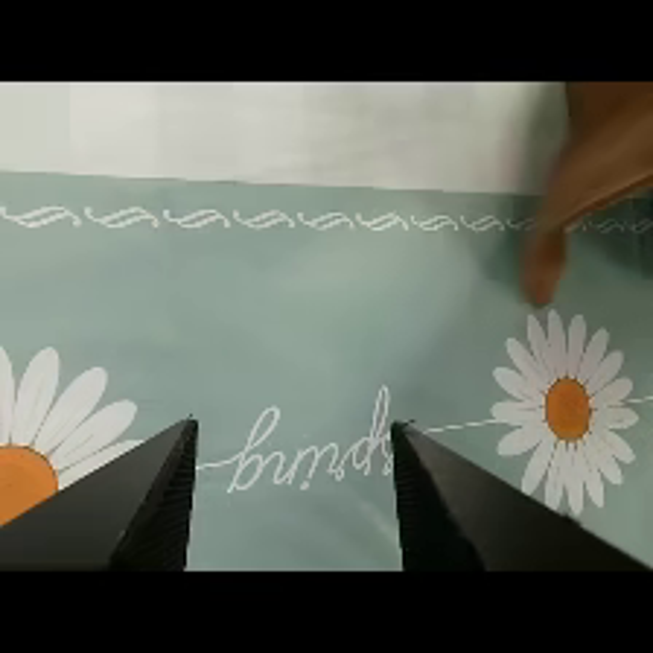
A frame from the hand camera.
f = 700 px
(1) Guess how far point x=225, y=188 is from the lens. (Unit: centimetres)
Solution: 33.7
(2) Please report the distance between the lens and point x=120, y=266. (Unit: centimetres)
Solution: 30.9
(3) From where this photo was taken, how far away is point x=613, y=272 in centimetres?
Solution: 45.4
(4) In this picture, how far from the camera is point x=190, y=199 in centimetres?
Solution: 32.8
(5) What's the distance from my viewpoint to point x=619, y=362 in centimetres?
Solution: 44.7
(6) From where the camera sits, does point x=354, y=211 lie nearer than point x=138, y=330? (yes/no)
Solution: No.
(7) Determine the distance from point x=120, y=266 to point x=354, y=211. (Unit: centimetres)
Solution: 12.8
